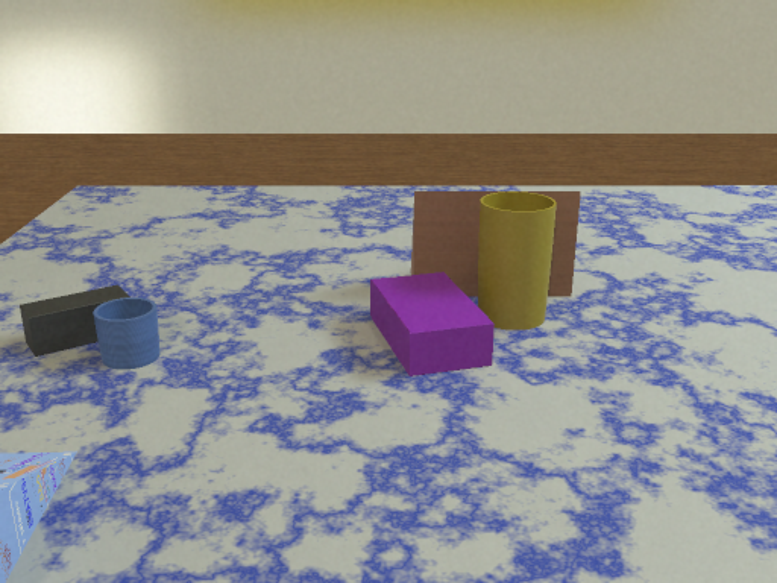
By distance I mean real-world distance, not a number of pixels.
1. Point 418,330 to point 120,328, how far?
0.148 m
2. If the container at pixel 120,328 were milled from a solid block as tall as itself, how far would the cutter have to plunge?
0.025 m
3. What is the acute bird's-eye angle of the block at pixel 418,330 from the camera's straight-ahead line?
16°
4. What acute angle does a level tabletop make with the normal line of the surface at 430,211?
0°
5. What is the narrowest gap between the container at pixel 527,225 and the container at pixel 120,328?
0.178 m
